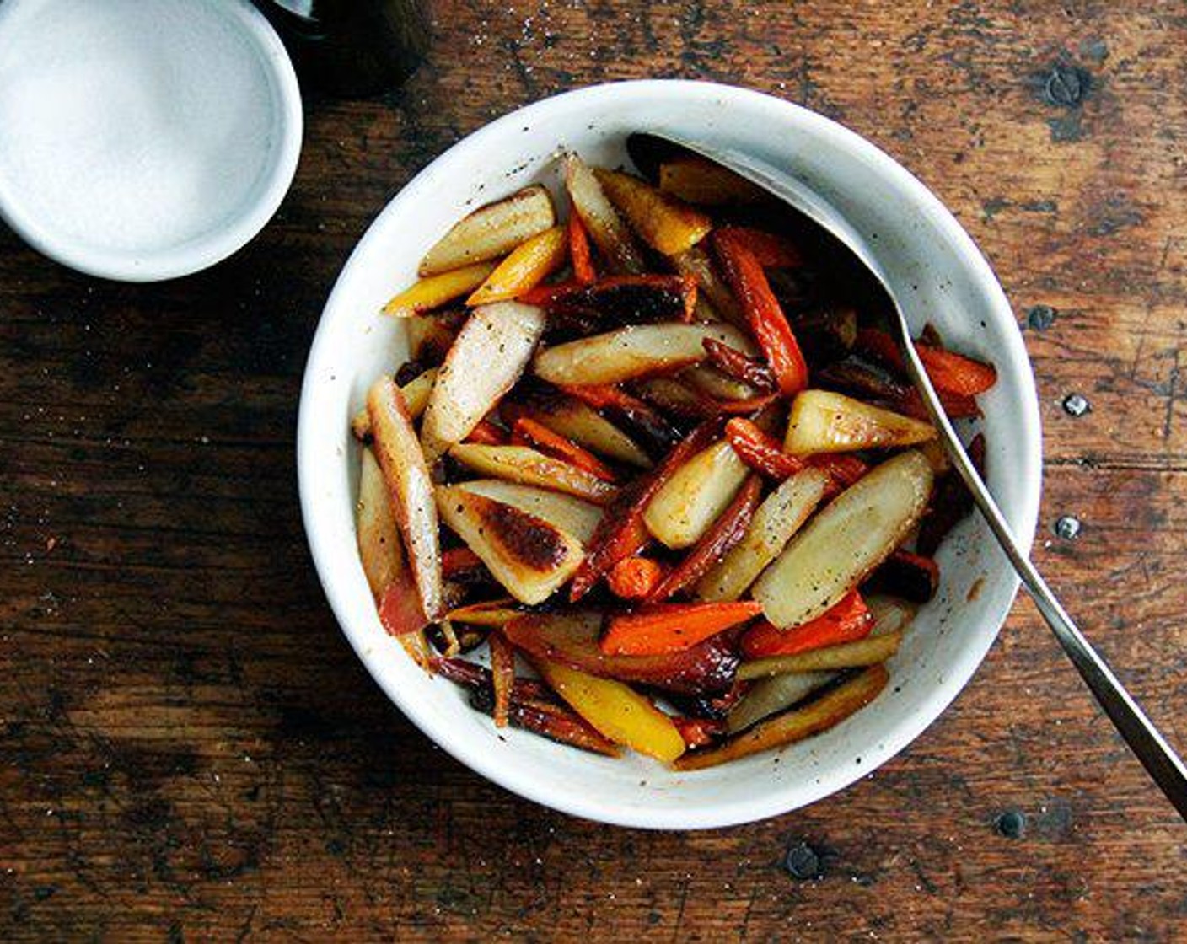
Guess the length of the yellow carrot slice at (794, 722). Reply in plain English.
Lengthwise, the yellow carrot slice at (794, 722) comes in at around 2.6 in.

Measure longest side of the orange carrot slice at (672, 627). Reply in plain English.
At full length, the orange carrot slice at (672, 627) measures close to 1.8 in.

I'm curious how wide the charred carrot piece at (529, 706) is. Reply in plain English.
The width across the charred carrot piece at (529, 706) works out to 0.6 in.

